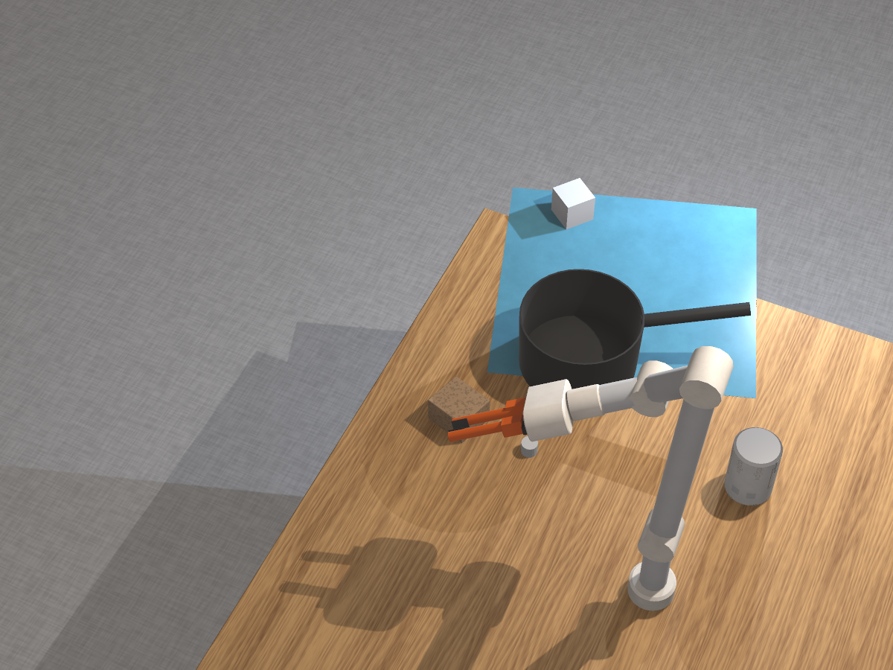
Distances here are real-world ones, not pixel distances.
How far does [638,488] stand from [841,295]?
1451 mm

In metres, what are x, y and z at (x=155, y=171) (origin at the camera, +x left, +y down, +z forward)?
(0.731, -0.411, 3.993)

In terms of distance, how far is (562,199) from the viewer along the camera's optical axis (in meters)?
2.781

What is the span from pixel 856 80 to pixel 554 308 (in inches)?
74.94

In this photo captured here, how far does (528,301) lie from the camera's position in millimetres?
2583

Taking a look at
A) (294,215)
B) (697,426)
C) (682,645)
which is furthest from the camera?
(294,215)

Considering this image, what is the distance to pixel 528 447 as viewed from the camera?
2484 mm

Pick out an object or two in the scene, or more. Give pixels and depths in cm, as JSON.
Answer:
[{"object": "cap", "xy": [528, 447], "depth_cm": 248.3}, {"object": "box", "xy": [455, 403], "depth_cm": 250.2}]

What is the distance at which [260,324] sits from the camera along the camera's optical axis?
12.049ft

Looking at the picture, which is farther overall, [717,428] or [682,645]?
[717,428]

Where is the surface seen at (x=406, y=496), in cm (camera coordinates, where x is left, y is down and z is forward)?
(6.1, 25.0, 245.1)

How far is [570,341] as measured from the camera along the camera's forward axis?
8.668ft

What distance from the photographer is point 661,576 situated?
2.273m

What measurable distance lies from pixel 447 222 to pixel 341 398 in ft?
1.927

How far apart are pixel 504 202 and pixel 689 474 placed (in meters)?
1.926

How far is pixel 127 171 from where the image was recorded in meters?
3.993

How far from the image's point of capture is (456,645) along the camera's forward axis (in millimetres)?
2287

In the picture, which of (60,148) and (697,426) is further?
(60,148)
